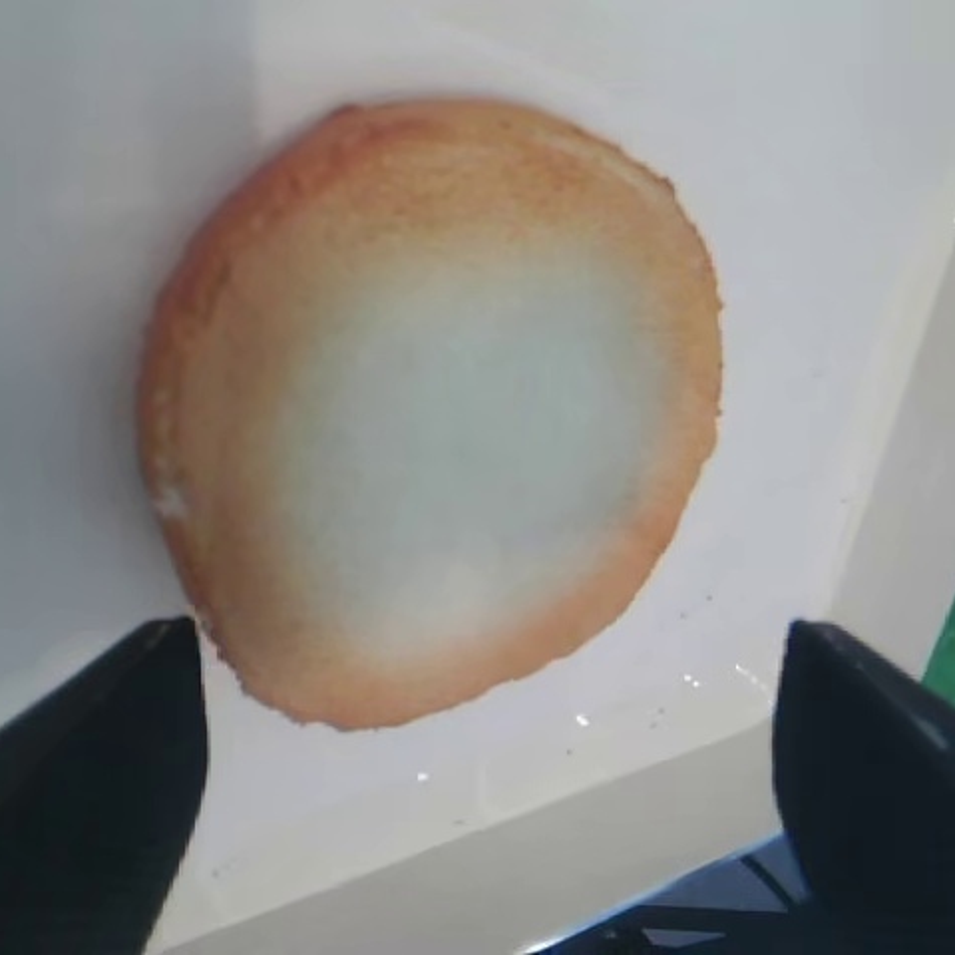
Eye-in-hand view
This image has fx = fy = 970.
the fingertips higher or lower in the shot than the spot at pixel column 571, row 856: Higher.
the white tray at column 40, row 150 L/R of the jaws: Left.
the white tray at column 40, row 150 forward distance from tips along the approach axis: 1.4 cm.
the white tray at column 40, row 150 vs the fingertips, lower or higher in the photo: Higher.
